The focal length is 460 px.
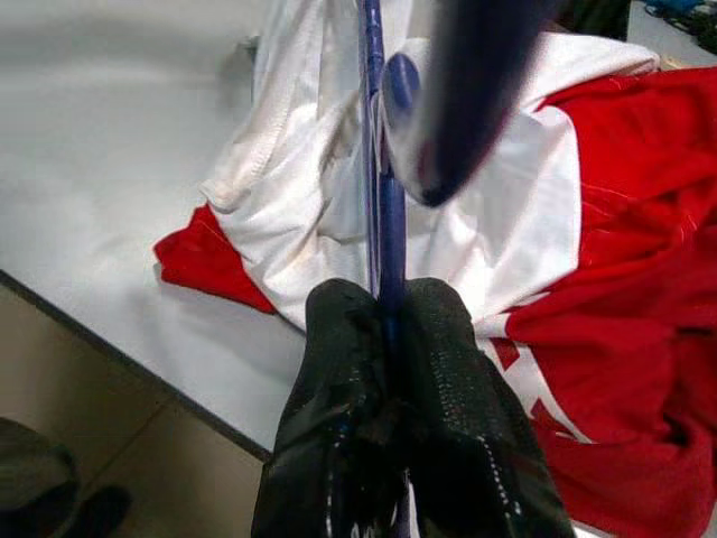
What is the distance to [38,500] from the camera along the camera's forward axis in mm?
503

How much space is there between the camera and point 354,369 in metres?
0.07

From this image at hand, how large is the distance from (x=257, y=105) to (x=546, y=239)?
0.17 metres

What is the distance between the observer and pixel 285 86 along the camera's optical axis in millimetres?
248

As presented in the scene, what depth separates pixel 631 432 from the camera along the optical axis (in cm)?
21.1

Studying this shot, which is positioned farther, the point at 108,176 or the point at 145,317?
the point at 108,176

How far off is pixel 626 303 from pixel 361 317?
202mm

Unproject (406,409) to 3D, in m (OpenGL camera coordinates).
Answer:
(0.007, -0.021, -0.066)

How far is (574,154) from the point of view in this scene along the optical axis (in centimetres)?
20.6

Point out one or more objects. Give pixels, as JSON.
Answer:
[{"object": "wire", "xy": [375, 168]}]

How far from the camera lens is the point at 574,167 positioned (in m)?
0.20

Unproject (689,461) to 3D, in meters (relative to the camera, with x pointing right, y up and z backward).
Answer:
(0.155, -0.090, -0.210)

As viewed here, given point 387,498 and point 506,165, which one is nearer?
point 387,498

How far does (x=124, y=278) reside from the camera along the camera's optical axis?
235 millimetres

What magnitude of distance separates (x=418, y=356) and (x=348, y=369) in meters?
0.01

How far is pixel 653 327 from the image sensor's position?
0.738ft

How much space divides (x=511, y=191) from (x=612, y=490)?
0.486 ft

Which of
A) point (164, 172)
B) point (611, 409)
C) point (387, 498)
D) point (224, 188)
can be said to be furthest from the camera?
point (164, 172)
